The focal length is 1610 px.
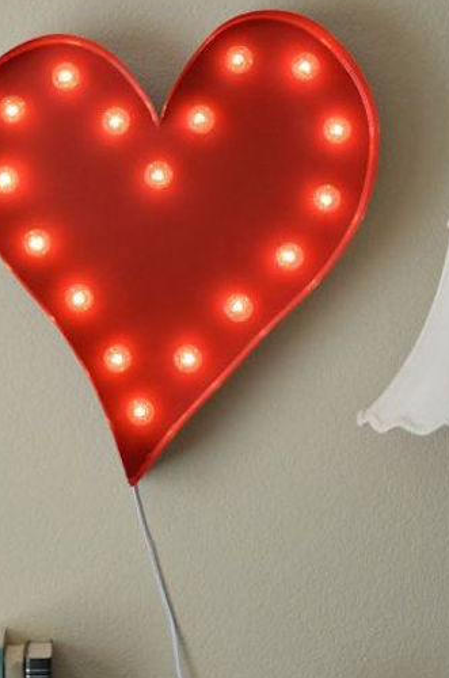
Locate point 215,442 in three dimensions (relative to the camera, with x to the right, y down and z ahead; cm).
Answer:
(-1, 16, 243)

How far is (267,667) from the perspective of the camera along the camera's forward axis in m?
2.44

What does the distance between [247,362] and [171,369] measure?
132 millimetres

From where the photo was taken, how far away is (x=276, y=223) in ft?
7.83

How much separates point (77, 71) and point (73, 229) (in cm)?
23

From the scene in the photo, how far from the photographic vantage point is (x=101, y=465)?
242 centimetres

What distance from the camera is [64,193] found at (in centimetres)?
237

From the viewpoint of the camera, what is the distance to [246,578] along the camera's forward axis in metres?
2.44

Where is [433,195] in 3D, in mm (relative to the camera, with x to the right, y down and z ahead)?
(315, -216, 2463)

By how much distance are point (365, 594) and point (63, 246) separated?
701 mm

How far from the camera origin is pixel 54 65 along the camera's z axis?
235 cm

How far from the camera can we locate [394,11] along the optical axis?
246cm

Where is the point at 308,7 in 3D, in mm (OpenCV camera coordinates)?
(125, -495, 2440)

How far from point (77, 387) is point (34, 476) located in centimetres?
15

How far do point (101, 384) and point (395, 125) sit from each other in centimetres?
59

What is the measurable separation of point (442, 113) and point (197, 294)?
0.47m

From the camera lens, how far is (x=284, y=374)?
244cm

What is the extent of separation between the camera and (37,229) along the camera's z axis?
236 centimetres
